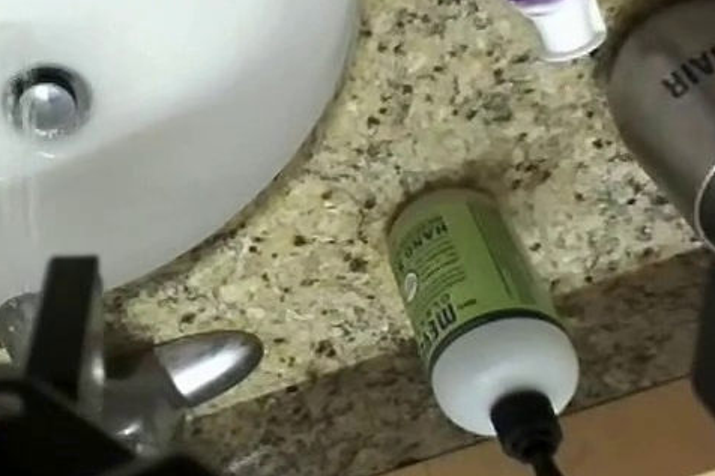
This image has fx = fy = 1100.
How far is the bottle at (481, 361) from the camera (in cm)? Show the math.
Actual span ≈ 6.6 cm
Endpoints: (428, 379), (565, 333)
Apparent span = √((565 - 428)² + (379 - 333)²) = 145 px
Depth = focal length × actual span / apparent span = 1100 × 6.6 / 145 = 50.1 cm
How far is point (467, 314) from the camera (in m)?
0.512
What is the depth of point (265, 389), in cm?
67.2
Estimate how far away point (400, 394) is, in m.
0.637
